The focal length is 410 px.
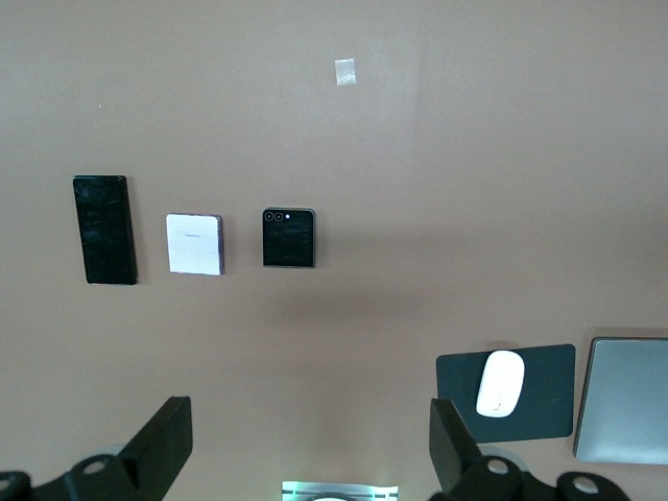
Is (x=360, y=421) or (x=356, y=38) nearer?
(x=356, y=38)

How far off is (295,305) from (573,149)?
17.09 inches

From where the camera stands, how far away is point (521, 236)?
0.56m

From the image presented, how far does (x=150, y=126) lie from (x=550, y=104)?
1.721 ft

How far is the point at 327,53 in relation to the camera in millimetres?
508

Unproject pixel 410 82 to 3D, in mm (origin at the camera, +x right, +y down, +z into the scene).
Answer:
(93, -219, 513)

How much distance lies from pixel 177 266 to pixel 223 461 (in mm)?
352

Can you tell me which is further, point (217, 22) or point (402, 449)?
point (402, 449)

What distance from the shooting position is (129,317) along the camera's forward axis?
618 mm

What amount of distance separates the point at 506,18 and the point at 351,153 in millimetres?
248

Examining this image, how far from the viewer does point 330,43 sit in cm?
50.4

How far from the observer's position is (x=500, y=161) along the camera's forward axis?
0.53 metres

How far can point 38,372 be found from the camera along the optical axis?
64.9 centimetres

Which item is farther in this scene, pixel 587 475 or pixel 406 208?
pixel 406 208

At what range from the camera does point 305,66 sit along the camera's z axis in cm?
51.2

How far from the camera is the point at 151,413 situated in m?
0.66

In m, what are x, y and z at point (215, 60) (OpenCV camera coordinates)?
(-0.156, -0.250, 0.515)
